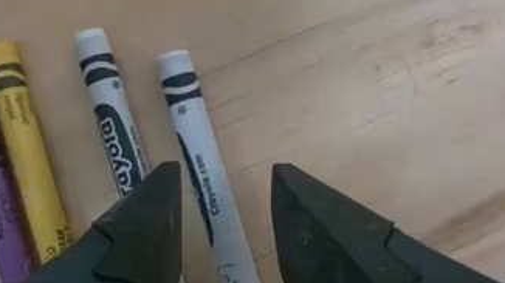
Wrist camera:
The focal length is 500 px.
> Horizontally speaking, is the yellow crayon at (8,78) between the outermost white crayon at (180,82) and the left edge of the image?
yes
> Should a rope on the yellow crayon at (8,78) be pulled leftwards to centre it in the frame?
no
